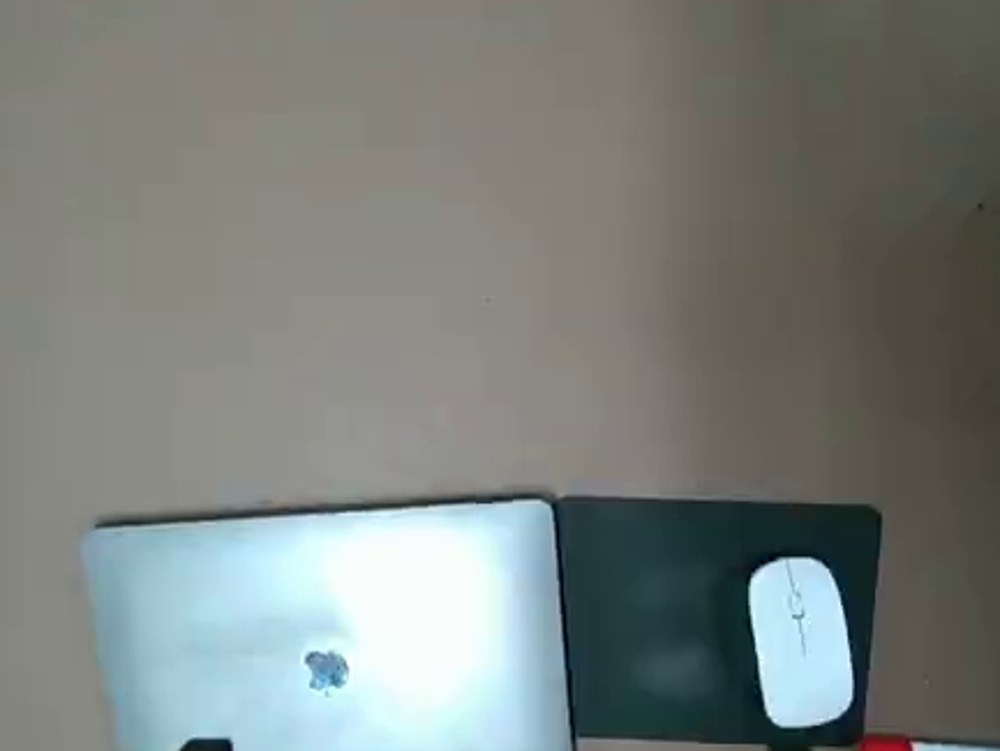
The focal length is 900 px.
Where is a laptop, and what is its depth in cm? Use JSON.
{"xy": [372, 655], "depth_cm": 57.9}
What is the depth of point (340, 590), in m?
0.57
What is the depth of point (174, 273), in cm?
55.3
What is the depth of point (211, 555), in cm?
57.1
